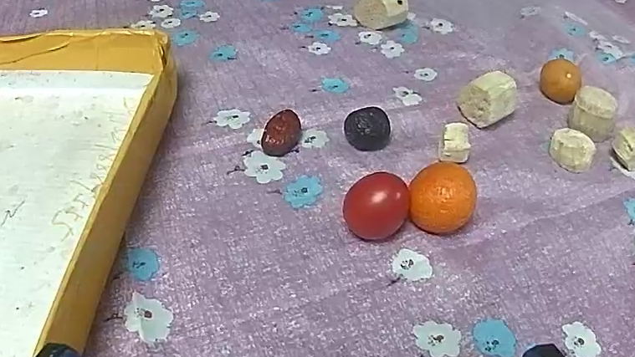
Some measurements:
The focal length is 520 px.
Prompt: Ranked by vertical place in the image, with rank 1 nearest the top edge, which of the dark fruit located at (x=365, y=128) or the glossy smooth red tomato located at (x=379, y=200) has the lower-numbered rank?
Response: the dark fruit

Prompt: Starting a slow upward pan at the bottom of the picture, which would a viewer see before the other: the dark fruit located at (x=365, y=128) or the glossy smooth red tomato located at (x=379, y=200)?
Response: the glossy smooth red tomato

